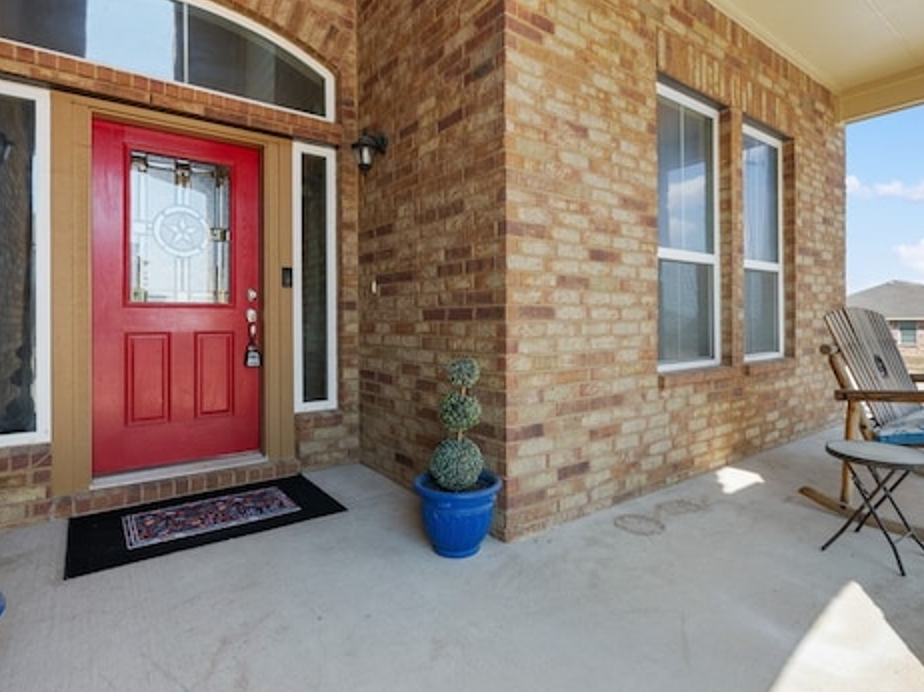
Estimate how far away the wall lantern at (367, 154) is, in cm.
331.9
